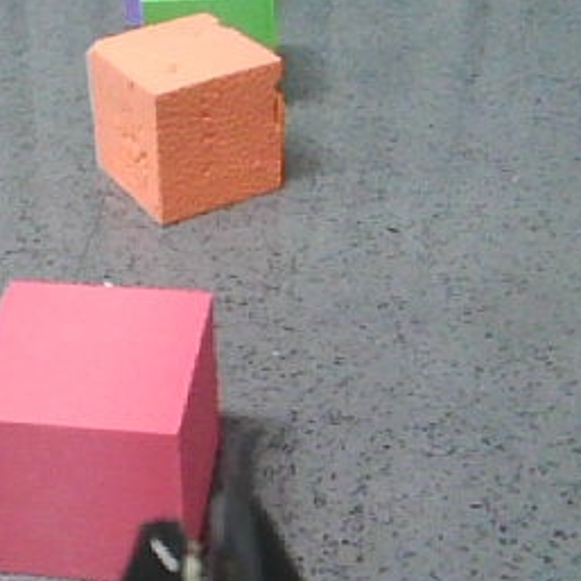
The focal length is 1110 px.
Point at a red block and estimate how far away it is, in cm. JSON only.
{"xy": [82, 414], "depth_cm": 28.2}
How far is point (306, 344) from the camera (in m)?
0.394
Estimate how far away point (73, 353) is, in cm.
30.2
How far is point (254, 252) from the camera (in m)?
0.444
